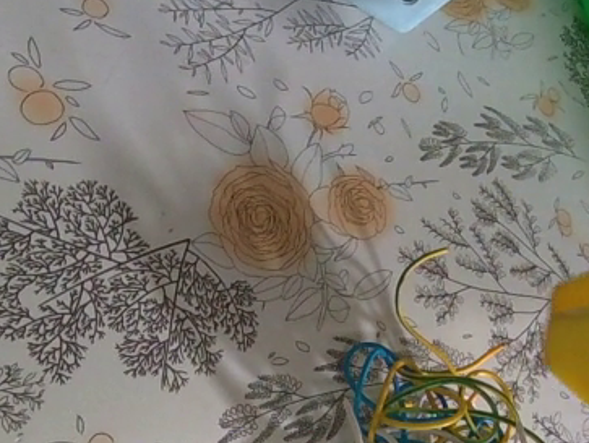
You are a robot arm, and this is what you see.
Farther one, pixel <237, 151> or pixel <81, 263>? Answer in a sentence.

Pixel <237, 151> sits farther back.

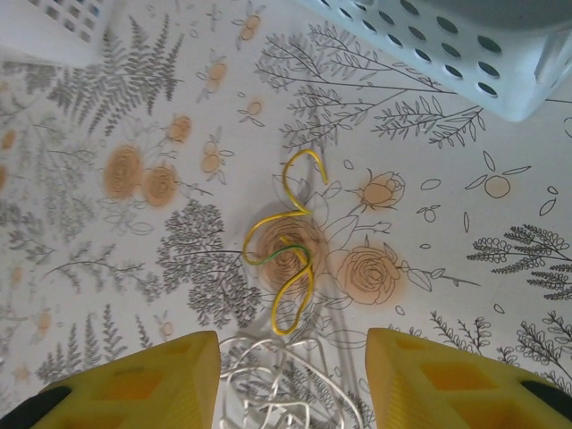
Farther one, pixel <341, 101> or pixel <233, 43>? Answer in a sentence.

Pixel <233, 43> sits farther back.

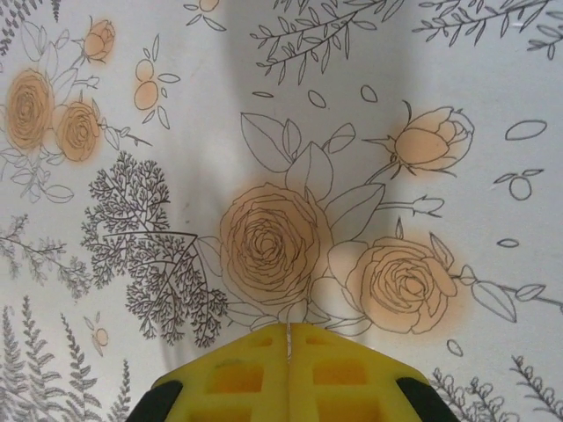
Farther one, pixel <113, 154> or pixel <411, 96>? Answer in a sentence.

Pixel <113, 154> sits farther back.

